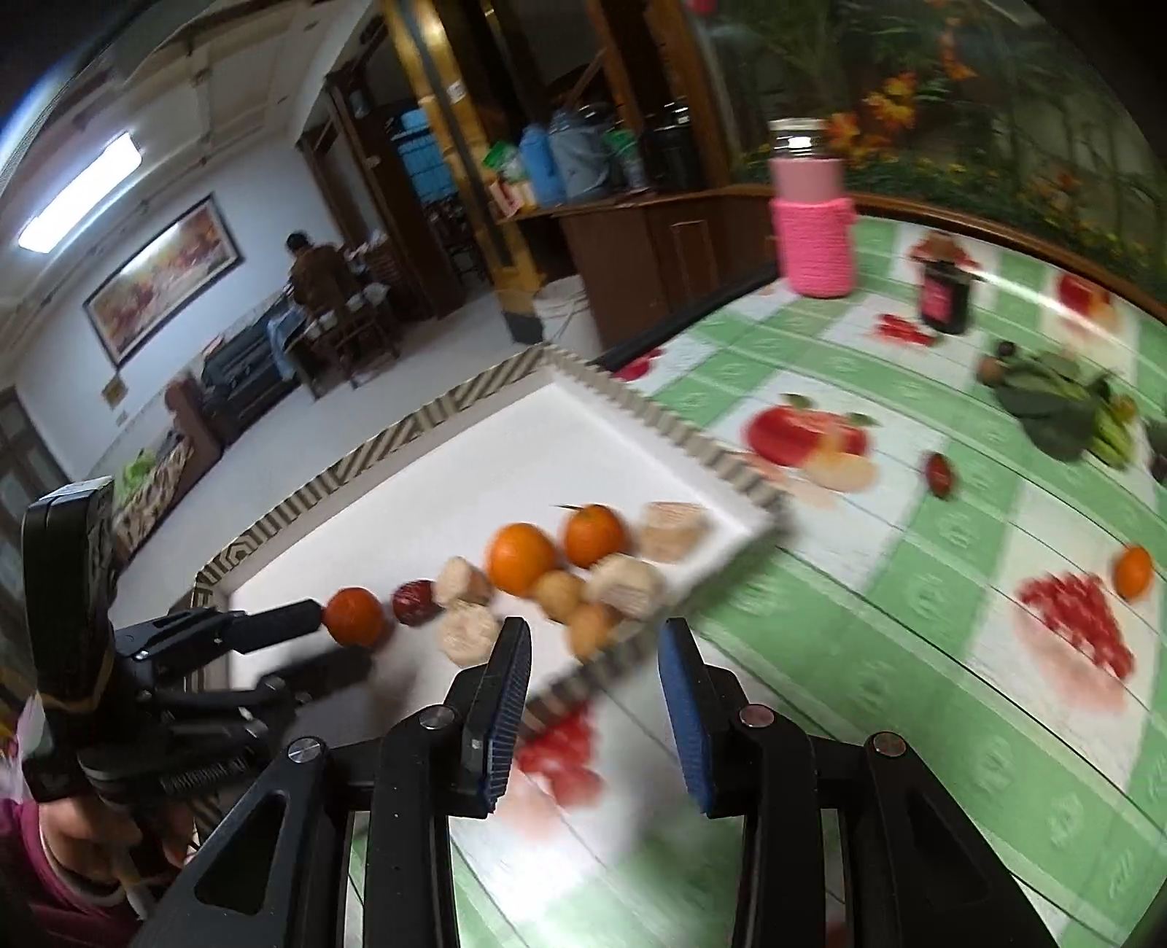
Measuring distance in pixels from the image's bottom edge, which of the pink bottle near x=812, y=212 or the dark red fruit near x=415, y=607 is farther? the pink bottle
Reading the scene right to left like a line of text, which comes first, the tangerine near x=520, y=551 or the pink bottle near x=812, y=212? the pink bottle
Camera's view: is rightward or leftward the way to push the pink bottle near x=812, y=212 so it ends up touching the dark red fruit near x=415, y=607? leftward
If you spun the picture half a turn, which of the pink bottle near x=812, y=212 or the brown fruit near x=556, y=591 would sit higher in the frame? the brown fruit
